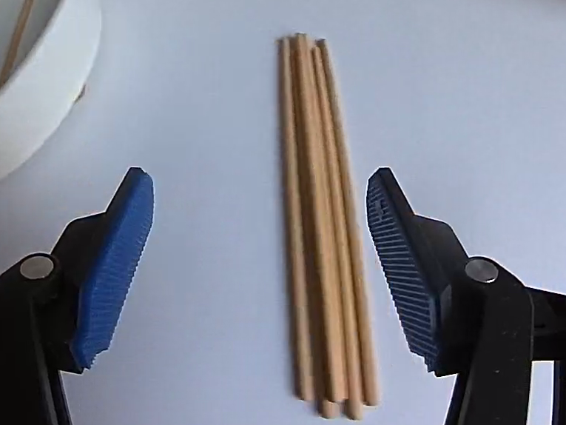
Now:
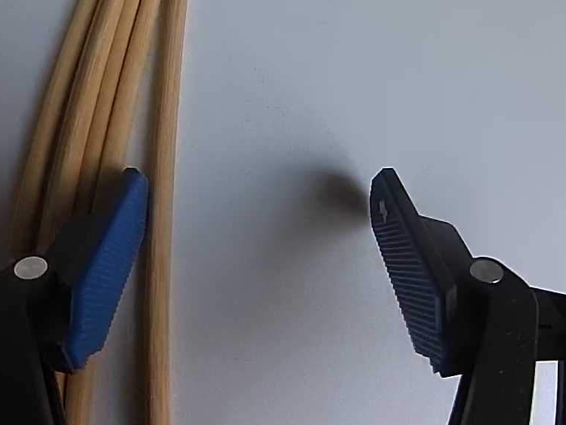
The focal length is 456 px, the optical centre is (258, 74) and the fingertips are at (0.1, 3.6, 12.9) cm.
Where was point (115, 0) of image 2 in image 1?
[311, 148]
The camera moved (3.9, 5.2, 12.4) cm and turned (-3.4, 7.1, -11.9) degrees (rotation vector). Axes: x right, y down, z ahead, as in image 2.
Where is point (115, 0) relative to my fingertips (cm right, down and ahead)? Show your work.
Same point in image 1: (311, 148)
Lens distortion: small
Without the rotation = (311, 148) rotated by (3.4, -7.1, 11.9) degrees = (241, 124)
Parallax in x = 241 - 115 = 126 px
Pixels from centre = 241 - 258 = -17 px
Depth = (focal length * move right - pixels from centre * move ahead) / parallax = (456 * 3.9 - (-17) * 12.4) / 126 = (1778.4 - (-210.8)) / 126 = 1989.2 / 126 = 15.8 cm
Right of the camera ~ -5.2 cm
Down from the camera ~ -2.7 cm
From the fingertips = (right, down, depth) - fingertips = (-5.2, -2.7, 15.8) - (0.1, 3.6, 12.9) = (-5.3, -6.3, 2.9) cm
Is that point where the fingertips would close? no
